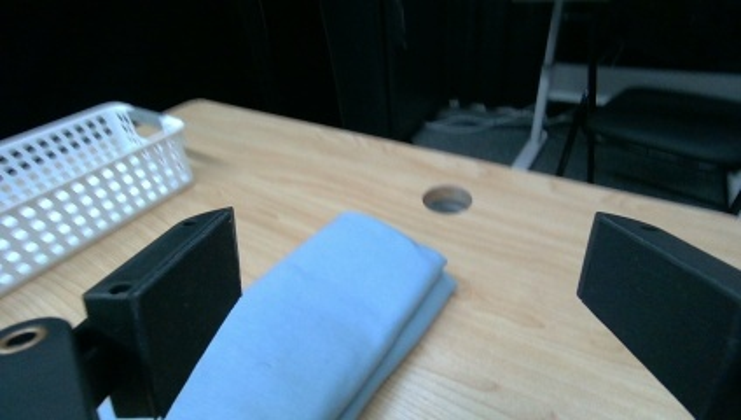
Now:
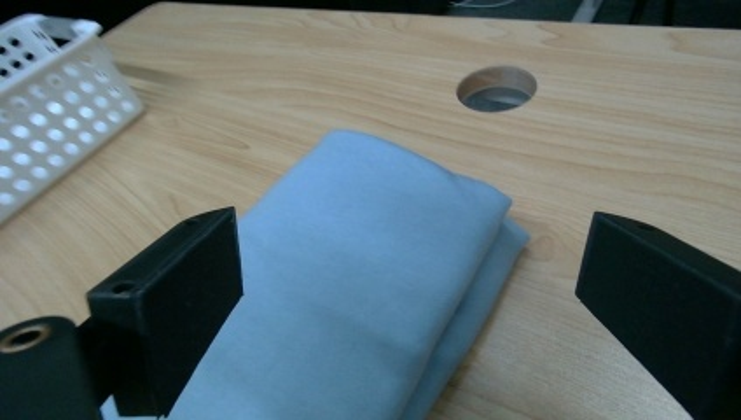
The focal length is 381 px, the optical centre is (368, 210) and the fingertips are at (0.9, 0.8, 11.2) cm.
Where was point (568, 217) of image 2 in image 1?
[482, 279]
